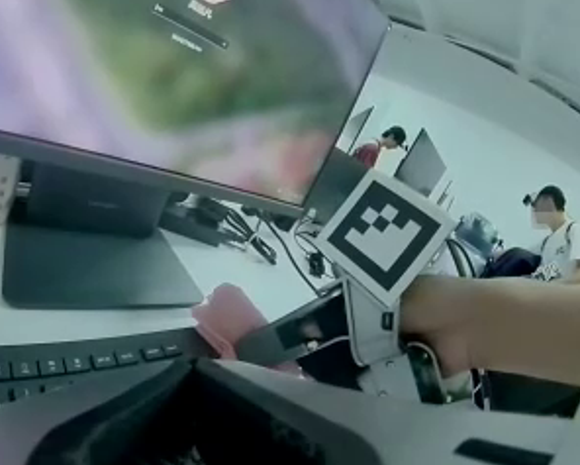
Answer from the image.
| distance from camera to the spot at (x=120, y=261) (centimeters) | 29 |
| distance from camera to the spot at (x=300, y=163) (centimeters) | 40 |
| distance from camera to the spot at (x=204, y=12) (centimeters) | 21 |
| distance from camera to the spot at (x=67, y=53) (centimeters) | 15 |
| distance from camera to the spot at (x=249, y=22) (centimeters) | 25 |
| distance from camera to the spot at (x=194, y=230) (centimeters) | 47 |
